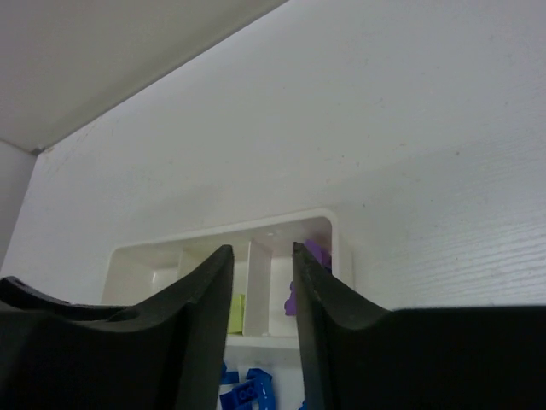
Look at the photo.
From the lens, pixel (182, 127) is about 0.506 meters away.
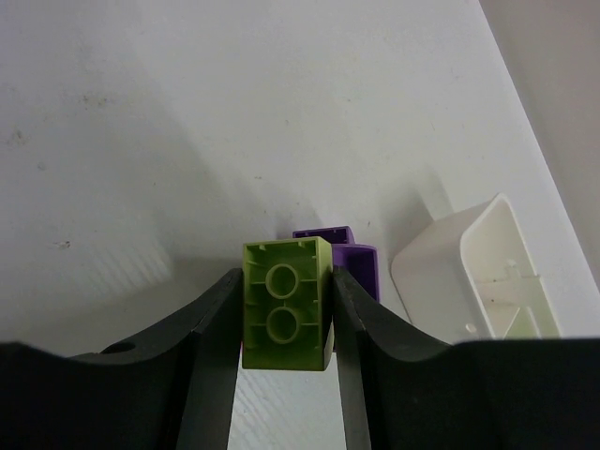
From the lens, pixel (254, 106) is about 0.215 meters away.
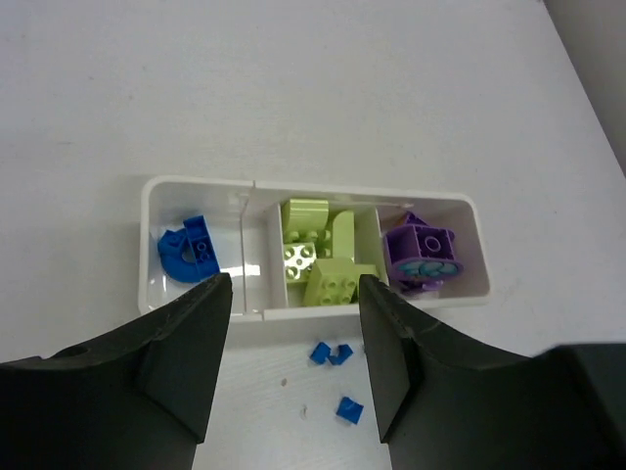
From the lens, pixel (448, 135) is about 0.447 meters away.
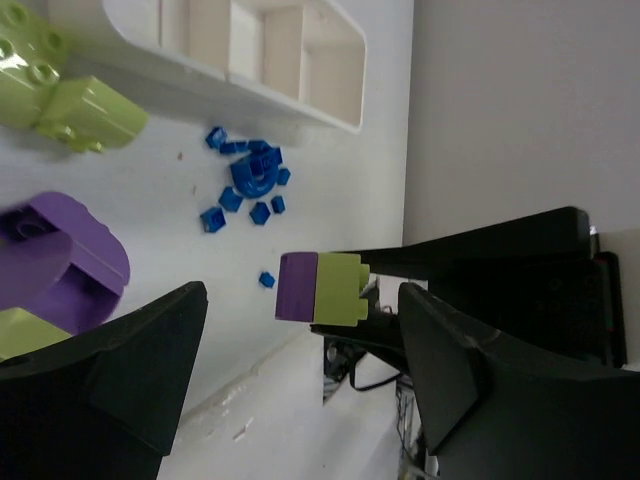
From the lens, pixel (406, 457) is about 1.029 meters away.
